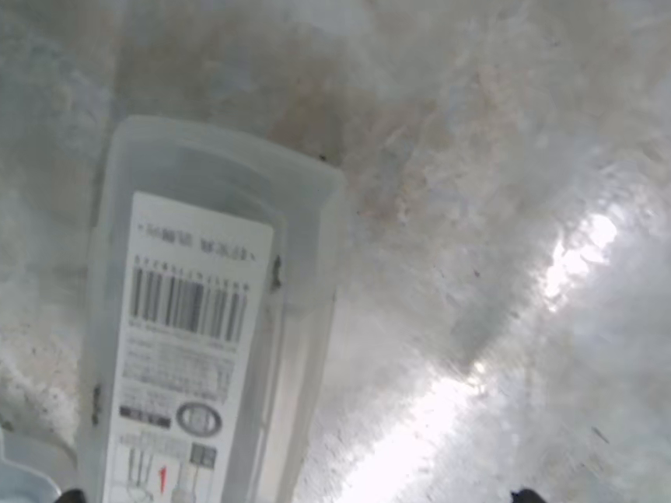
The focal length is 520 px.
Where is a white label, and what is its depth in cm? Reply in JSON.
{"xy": [200, 253], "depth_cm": 9.3}
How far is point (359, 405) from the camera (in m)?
0.123
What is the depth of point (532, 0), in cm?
9.5
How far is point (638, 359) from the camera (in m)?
0.114
